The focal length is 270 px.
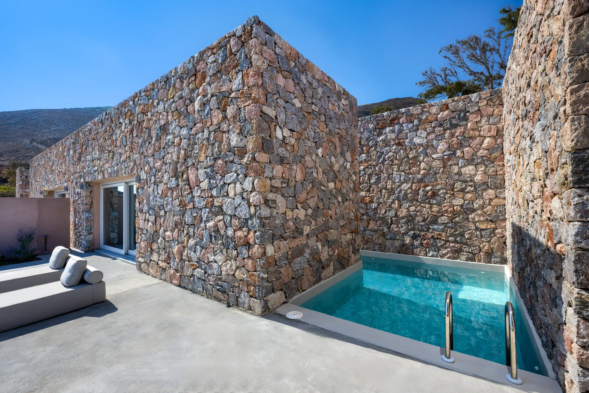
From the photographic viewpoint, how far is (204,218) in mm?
3988

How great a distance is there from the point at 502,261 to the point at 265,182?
5990 mm

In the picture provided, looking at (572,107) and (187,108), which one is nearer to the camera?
(572,107)

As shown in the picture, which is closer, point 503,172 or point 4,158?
point 503,172

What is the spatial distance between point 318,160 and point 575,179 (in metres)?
3.18

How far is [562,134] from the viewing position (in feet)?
6.39

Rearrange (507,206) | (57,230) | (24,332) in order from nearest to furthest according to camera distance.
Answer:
(24,332) → (507,206) → (57,230)

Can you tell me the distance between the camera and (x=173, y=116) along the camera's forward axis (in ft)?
15.0

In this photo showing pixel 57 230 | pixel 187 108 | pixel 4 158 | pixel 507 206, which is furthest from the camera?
pixel 4 158

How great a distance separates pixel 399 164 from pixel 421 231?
75.1 inches

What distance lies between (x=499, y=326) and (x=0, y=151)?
40198mm

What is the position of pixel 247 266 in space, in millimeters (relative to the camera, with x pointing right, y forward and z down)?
(-595, 3387, 888)

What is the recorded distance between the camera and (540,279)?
9.14ft

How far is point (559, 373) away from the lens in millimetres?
2059

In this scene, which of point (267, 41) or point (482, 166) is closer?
point (267, 41)

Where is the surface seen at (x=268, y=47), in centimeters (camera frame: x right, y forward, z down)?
(-34, 353, -198)

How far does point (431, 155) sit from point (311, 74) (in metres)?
4.18

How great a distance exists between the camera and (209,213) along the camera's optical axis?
390 cm

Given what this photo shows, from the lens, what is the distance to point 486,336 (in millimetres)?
3158

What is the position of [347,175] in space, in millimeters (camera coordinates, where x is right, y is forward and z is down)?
(1132, 5641, -439)

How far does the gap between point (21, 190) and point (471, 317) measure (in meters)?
19.0

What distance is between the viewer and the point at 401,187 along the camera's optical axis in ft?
24.1

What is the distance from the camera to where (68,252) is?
465 cm
